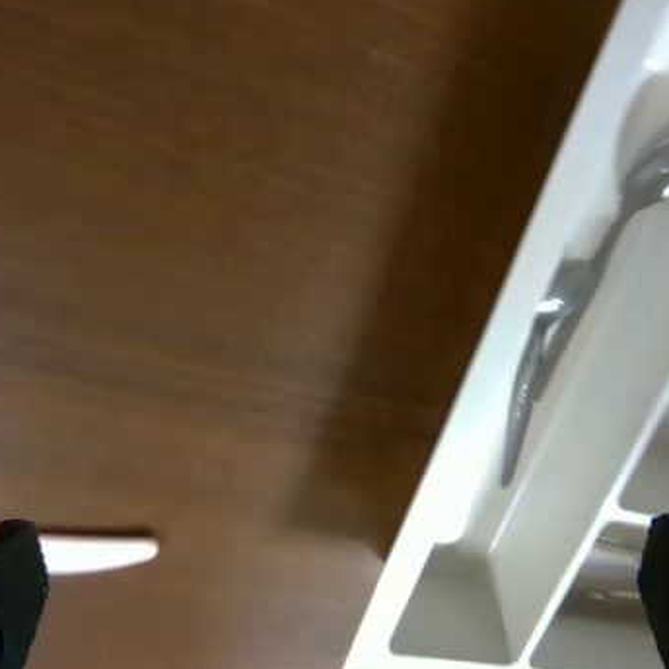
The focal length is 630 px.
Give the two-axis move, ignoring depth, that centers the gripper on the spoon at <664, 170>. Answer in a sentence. The alignment correction needed for the spoon at <664, 170> in the gripper's own frame is 13.5 centimeters to the right and 1.5 centimeters up.
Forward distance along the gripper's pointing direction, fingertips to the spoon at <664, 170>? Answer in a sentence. In the pointing direction, the distance still to close between the jaws and the spoon at <664, 170> is 19.8 centimeters.
